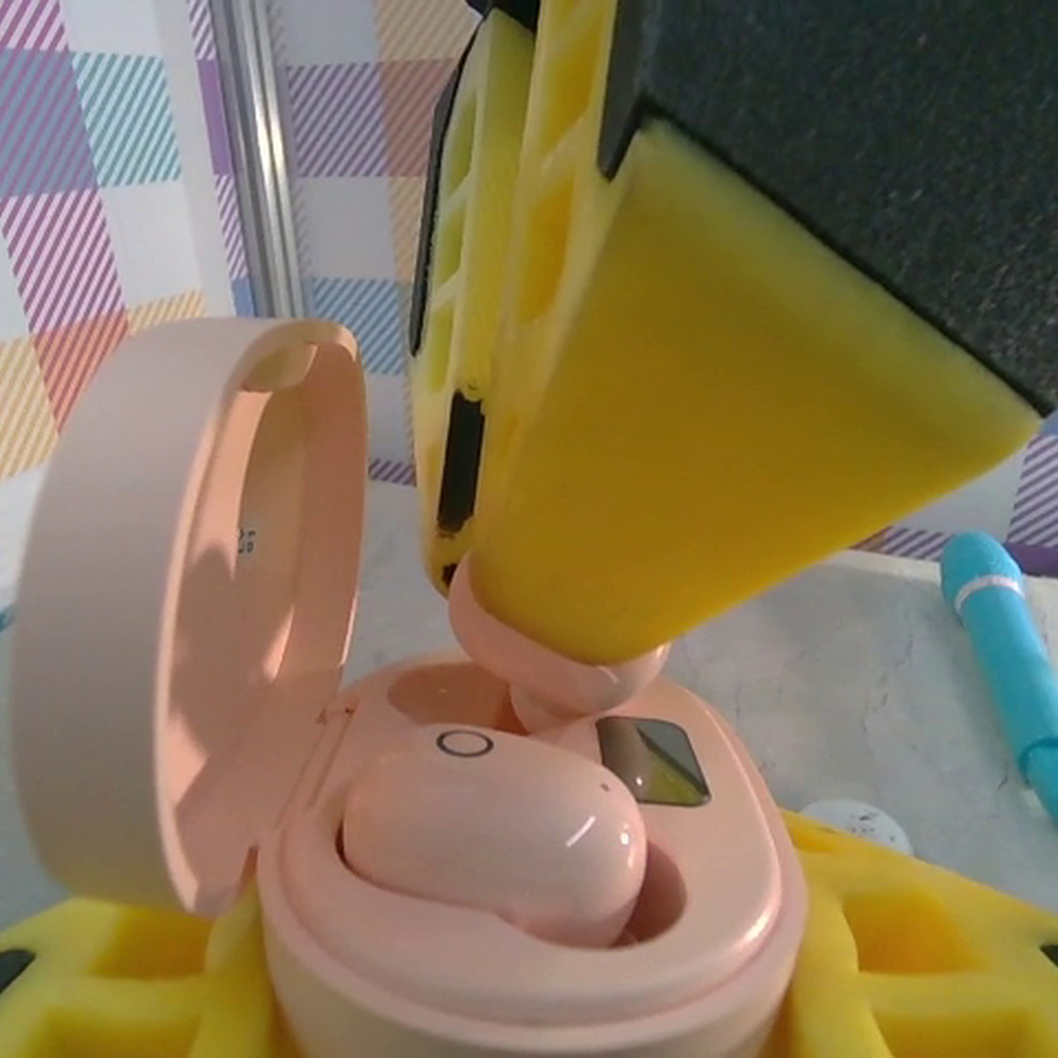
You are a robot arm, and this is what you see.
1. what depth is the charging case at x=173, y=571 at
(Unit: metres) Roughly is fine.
0.04 metres.
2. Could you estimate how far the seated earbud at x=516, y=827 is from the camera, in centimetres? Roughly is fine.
5 centimetres.
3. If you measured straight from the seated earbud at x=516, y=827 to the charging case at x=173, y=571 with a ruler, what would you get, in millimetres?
26 millimetres.
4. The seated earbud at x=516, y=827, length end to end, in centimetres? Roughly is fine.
2 centimetres.
